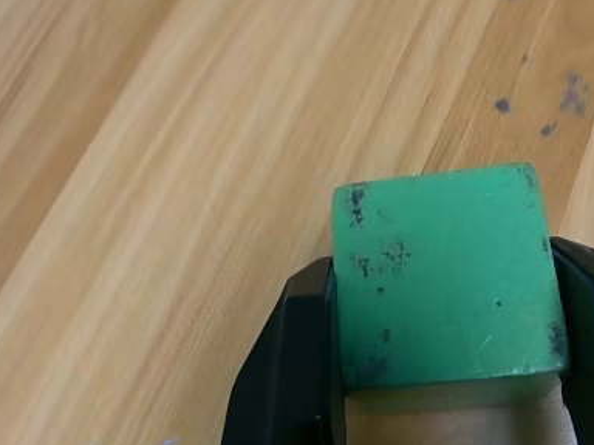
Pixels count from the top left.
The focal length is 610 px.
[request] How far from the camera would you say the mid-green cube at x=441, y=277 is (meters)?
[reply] ~0.109 m
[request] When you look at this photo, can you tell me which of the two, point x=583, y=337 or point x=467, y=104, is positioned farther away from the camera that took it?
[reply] point x=467, y=104
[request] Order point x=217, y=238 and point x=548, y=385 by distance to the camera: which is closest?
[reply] point x=548, y=385
